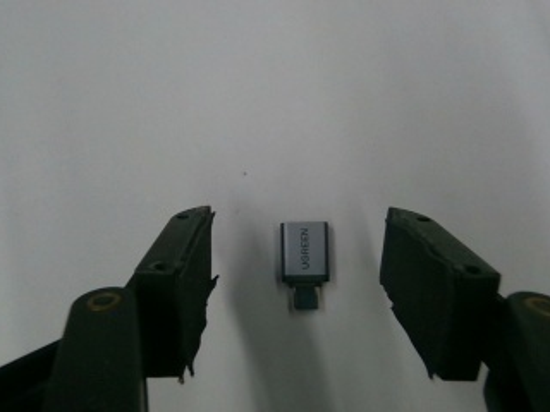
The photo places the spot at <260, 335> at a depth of 11.7 centimetres.
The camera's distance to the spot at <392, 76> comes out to 12.8 centimetres.
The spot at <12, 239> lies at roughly 12.5 centimetres from the camera.
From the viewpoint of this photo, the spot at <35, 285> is 12.3 centimetres away.
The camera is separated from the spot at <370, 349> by 11.5 centimetres.
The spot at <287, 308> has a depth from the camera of 11.8 centimetres.
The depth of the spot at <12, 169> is 12.9 centimetres.
